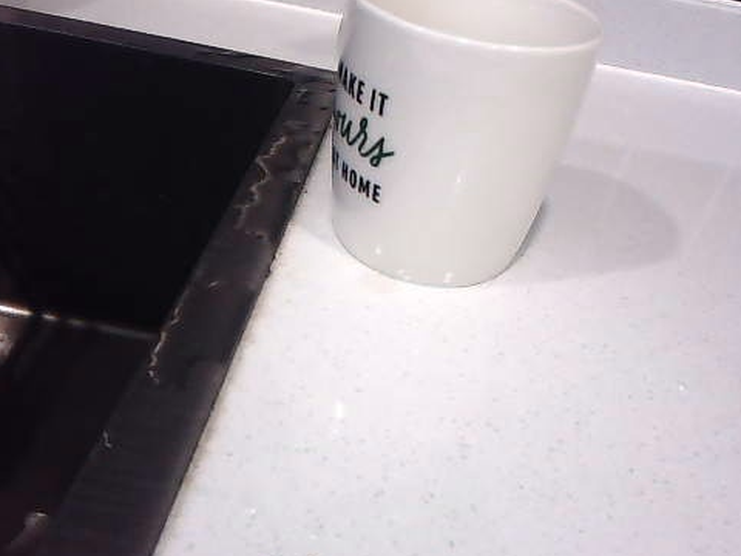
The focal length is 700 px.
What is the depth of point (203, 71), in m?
0.389
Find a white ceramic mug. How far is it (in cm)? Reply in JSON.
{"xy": [468, 67], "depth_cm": 21.0}
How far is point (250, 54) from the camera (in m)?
0.403
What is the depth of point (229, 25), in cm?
44.9
